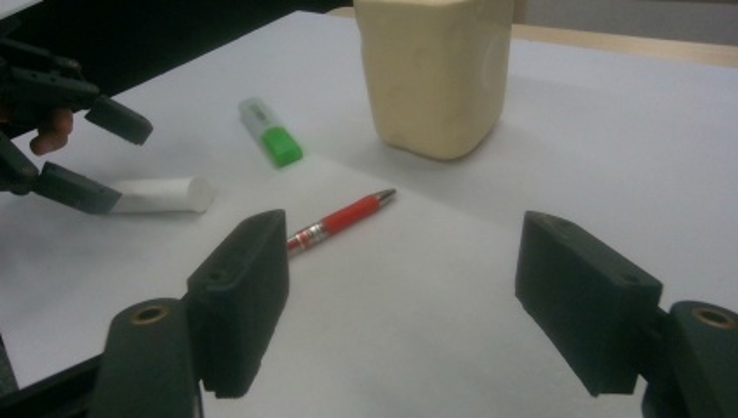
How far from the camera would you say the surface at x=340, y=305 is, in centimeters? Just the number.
20.6

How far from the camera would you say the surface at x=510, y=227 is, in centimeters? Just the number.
22.8

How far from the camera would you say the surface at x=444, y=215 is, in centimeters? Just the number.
24.3

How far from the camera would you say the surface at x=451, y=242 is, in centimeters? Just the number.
22.6

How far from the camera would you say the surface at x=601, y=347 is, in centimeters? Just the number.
7.1

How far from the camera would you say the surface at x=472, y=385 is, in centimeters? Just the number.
16.6

